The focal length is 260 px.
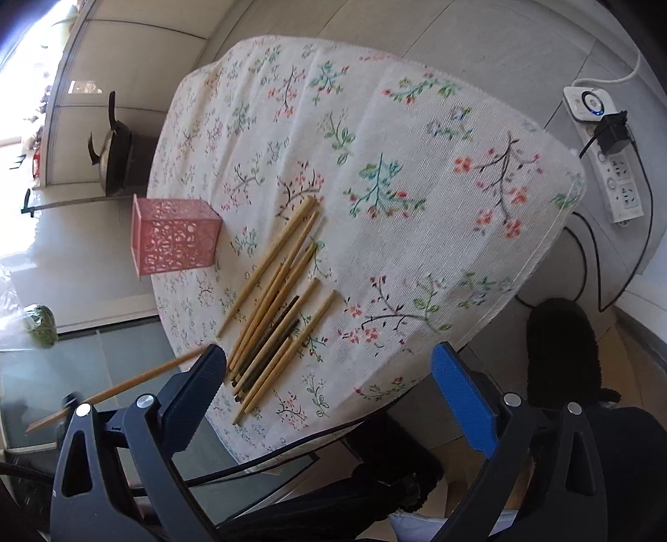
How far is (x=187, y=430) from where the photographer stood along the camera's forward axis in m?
0.070

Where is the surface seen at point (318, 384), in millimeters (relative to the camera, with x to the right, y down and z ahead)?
(-9, 97, 214)

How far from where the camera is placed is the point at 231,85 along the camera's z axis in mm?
259

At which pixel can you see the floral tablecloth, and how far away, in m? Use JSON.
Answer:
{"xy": [417, 137], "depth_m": 0.136}

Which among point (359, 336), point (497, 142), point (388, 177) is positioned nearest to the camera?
point (497, 142)

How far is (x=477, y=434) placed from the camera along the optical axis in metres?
0.064

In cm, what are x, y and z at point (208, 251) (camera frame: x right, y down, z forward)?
(-14.9, -3.0, 29.3)

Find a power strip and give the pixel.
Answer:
[620,183]

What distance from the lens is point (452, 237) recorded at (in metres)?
0.133

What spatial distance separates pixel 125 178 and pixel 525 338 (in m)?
1.323

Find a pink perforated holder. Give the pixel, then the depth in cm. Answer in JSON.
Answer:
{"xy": [170, 237], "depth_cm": 24.3}

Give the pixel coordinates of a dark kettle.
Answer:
[112, 149]

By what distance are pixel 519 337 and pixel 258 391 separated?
1.273 ft

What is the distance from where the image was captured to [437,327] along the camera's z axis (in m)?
0.145

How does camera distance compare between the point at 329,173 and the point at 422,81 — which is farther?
the point at 329,173

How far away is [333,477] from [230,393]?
1.176 ft

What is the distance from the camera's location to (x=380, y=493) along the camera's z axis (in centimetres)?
29.2

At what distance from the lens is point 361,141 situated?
161 mm

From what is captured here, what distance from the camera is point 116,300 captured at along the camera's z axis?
0.517 m

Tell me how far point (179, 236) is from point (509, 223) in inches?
11.78
